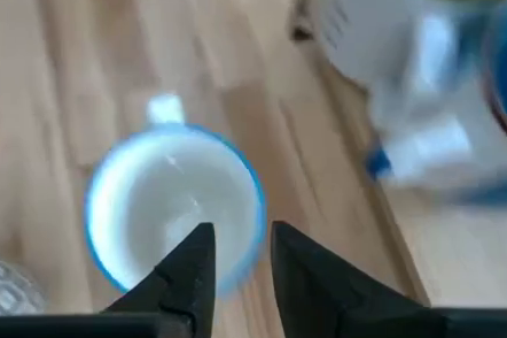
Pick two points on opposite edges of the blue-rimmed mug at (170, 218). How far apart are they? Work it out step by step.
Actual size ≈ 8.3 cm
Edges: (115, 283), (233, 147)
Size in the image = √((233 − 115)² + (283 − 147)²) = 180 px
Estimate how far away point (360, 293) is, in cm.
6.5
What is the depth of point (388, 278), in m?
0.260
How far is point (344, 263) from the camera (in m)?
0.078
